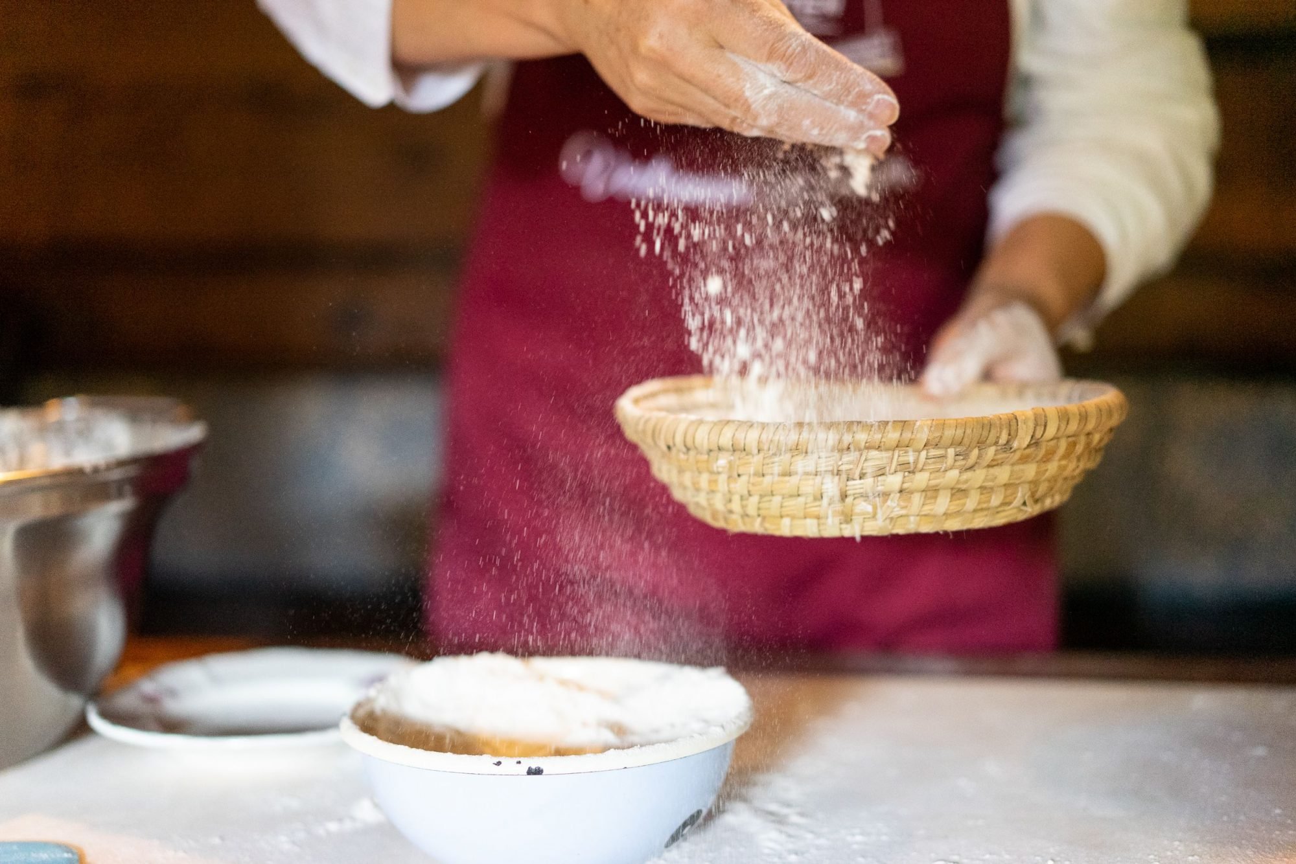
What's the depth of the wicker proofing basket at (x=869, y=461) in this frame? Measure in centimetres. Tell me briefly.
Roughly 94.8 centimeters.
So how long's the white plate? Measure in centimetres. Answer in a sentence.
I'd put the white plate at 19.3 centimeters.
Guess how far the white plate is from the lens. Measure in centimetres. Tell me briefly.
About 111.6 centimeters from the camera.
